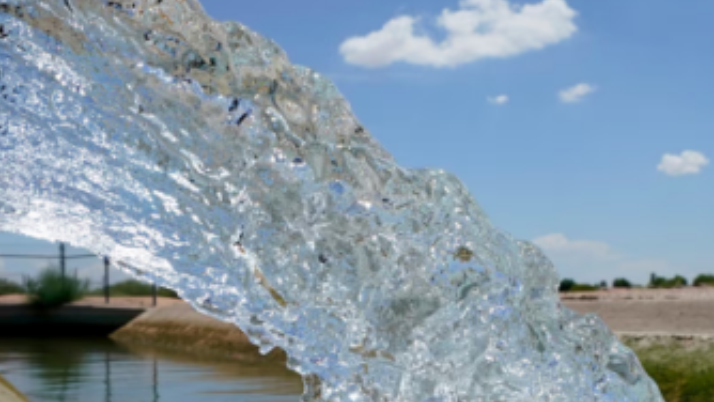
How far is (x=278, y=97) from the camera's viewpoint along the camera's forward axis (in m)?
3.35

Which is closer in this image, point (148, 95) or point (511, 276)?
point (148, 95)

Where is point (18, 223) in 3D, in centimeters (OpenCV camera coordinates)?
(-118, 8, 337)

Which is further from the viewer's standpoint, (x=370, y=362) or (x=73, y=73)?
(x=370, y=362)

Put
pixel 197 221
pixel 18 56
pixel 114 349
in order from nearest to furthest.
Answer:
pixel 18 56, pixel 197 221, pixel 114 349

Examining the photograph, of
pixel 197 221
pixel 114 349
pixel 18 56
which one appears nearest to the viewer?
pixel 18 56

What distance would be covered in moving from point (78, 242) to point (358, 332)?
1.07 meters

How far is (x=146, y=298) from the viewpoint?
119 feet

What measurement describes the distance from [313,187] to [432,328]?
2.33 feet

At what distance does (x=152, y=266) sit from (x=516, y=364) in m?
1.44

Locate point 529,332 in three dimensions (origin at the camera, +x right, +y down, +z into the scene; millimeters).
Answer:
(667, 512, 3848)

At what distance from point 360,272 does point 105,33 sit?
1.27 metres

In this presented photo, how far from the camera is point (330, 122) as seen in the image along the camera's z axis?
11.5 ft

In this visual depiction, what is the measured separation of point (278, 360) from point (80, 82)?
18.4 metres

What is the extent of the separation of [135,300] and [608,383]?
32.9 metres

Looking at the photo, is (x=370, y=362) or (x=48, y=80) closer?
(x=48, y=80)

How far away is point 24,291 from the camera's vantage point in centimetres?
3628

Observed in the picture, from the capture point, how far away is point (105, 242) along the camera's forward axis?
3470mm

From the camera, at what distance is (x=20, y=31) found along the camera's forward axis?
273cm

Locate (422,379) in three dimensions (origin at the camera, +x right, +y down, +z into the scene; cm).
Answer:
(24, 67, 369)

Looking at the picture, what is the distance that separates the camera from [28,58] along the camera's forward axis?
2.77 metres

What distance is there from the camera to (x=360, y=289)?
141 inches

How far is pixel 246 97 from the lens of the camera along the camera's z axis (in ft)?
10.8
